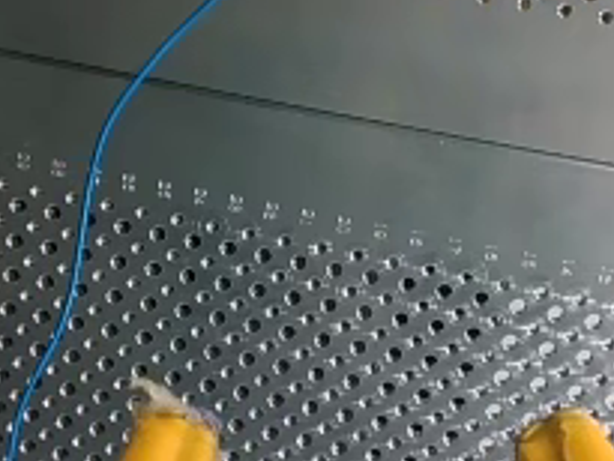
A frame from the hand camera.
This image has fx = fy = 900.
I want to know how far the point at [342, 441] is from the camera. The point at [342, 441] appears at a camera distance of 19.6 inches.
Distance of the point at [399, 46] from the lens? The point at [399, 46] has a depth from the camera of 18.3 inches.
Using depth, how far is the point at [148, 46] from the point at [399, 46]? The straight-line distance between the point at [148, 46] and the point at [399, 46] is 5.2 inches.
